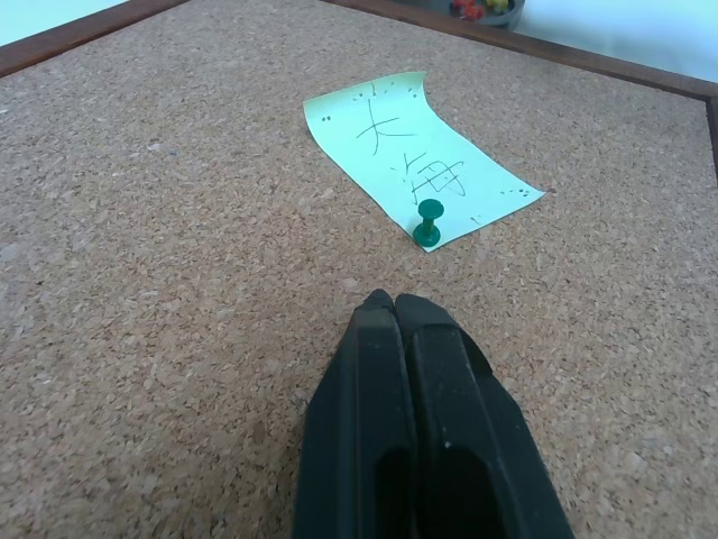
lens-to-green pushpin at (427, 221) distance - 0.12 m
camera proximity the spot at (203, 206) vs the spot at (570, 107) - The spot at (203, 206)
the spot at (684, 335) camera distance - 0.11 m
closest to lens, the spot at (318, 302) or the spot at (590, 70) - The spot at (318, 302)
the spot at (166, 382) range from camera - 0.09 m
